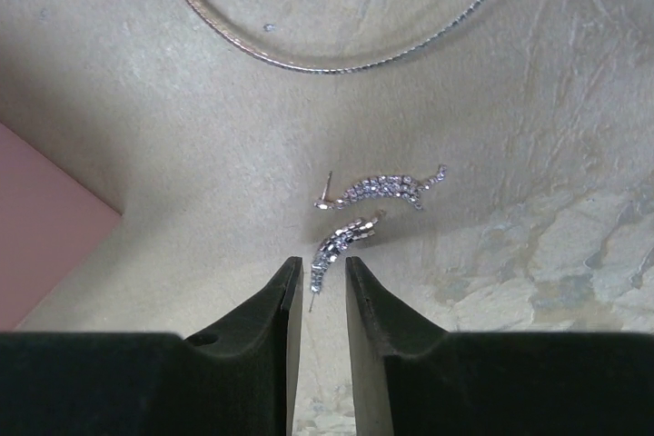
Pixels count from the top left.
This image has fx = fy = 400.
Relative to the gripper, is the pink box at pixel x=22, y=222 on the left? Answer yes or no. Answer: yes
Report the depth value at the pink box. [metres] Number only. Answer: 0.129
